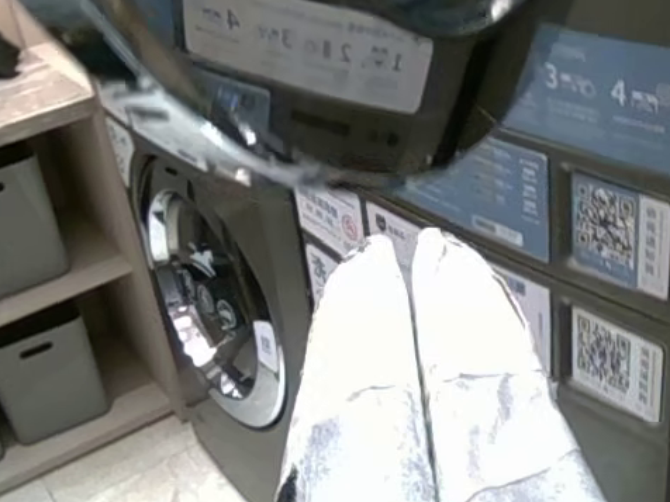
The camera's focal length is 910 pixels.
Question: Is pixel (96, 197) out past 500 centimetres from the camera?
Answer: No.

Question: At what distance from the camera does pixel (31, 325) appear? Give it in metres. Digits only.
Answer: 2.115

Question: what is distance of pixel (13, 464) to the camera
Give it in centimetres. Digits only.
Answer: 214.8

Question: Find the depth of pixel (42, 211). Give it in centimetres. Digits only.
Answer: 197.9

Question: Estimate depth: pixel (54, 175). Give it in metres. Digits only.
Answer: 2.227

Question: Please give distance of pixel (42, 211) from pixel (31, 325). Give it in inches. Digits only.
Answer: 11.8

